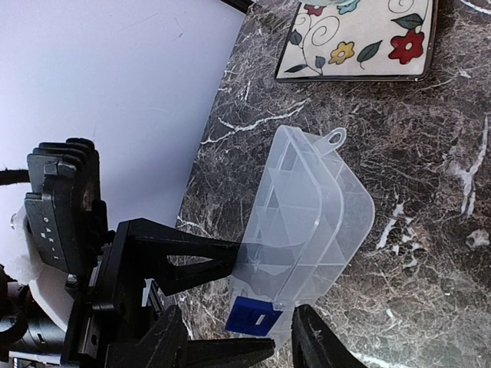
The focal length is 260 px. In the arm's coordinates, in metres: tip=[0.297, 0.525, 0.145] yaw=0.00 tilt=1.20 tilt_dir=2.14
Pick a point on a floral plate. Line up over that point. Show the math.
Floral plate: at (364, 40)
Where the gripper would land: (254, 317)
Offset right in the picture ≈ 0.054 m
Offset up in the picture ≈ 0.232 m
Picture right, in the arm's axes = (cos(yaw), sin(yaw)) = (cos(0.00), sin(0.00)) = (1.000, 0.000)
Picture up, in the arm's axes = (-sin(yaw), cos(yaw)) = (0.000, 1.000)
Move = offset right × picture right + offset up × picture up = 0.054 × (1.000, 0.000) + 0.232 × (0.000, 1.000) = (0.054, 0.232) m
Target = tip + move = (0.297, 0.525) + (0.054, 0.232) = (0.351, 0.757) m
Distance to move = √(0.054² + 0.232²) = 0.238 m
Lined up already (within 0.02 m)? 0.238 ≥ 0.02, so no
